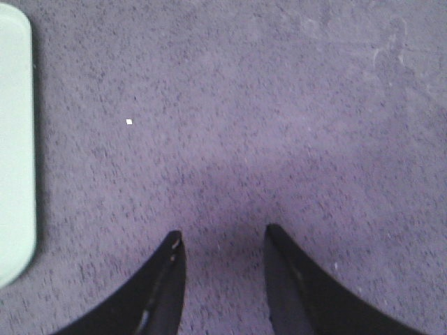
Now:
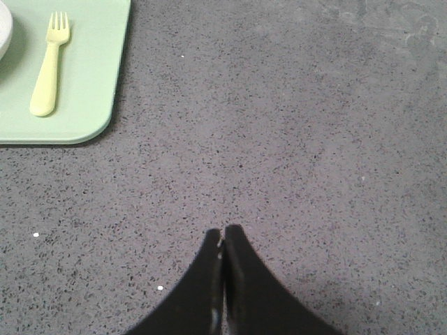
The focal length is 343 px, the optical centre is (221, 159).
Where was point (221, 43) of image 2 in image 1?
[164, 87]
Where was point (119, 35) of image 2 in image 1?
[25, 90]
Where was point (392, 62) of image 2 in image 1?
[360, 96]
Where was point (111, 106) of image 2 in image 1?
[34, 224]
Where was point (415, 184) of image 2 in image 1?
[387, 267]
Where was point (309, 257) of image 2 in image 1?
out of view
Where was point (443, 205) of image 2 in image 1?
[412, 289]
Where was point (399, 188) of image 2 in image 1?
[371, 275]
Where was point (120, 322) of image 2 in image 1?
out of view
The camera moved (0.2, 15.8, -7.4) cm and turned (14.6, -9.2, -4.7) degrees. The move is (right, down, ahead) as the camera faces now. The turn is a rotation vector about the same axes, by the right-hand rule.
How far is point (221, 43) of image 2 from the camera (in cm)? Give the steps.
In image 1: (164, 87)
Lens distortion: small
Corrected for the turn = (164, 87) rotated by (-14.6, 9.2, 4.7) degrees = (223, 174)
Parallax in y = 174 - 43 = 131 px
Pixels from centre = 174 - 159 = 15 px
Depth = (focal length * move down - pixels from centre * move ahead) / parallax = (343 * 15.8 - 15 * (-7.4)) / 131 = (5419.4 - (-111)) / 131 = 5530.4 / 131 = 42.2 cm
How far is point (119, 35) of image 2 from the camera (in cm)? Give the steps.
In image 1: (25, 90)
Lens distortion: small
Corrected for the turn = (25, 90) rotated by (-14.6, 9.2, 4.7) degrees = (98, 168)
Parallax in y = 168 - 35 = 133 px
Pixels from centre = 168 - 159 = 9 px
Depth = (focal length * move down - pixels from centre * move ahead) / parallax = (343 * 15.8 - 9 * (-7.4)) / 133 = (5419.4 - (-66.6)) / 133 = 5486 / 133 = 41.2 cm
